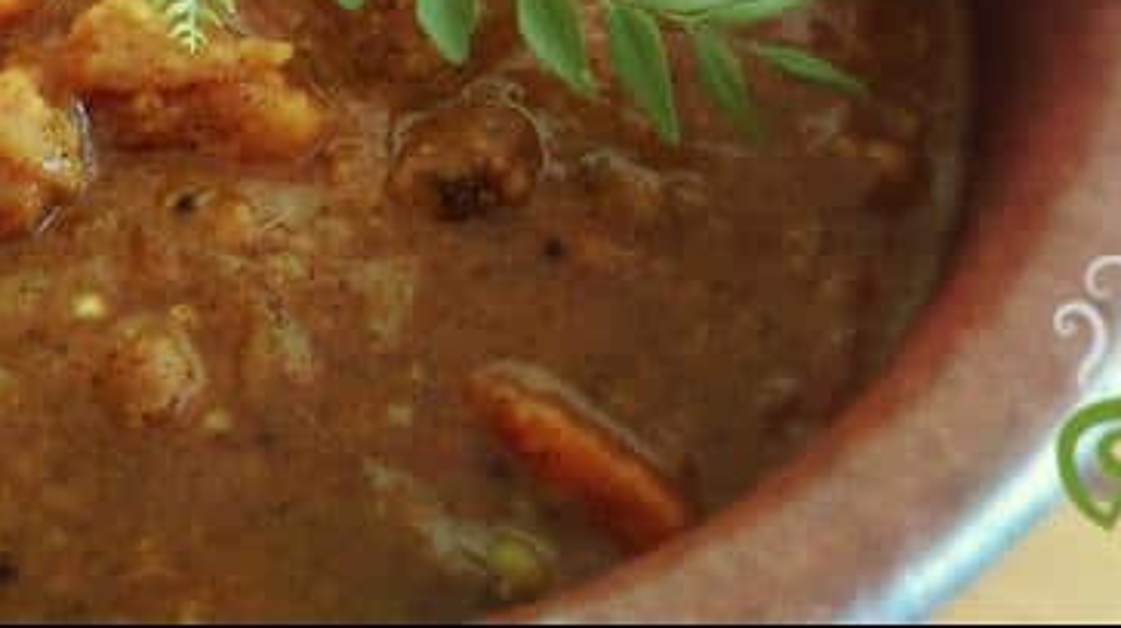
length estimate for the vegetable chunk seen at (x=186, y=87): 3 cm.
camera range to the vegetable chunk seen at (x=186, y=87): 42 cm.
